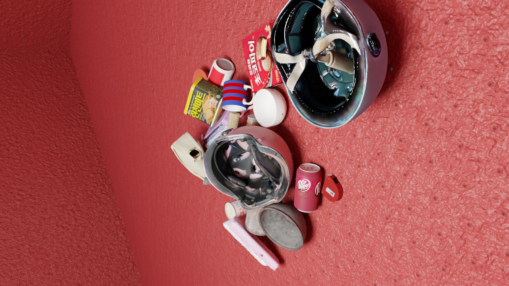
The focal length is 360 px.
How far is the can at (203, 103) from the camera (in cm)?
115.4
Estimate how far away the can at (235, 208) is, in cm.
120.6
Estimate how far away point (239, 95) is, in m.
1.037
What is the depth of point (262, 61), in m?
0.968
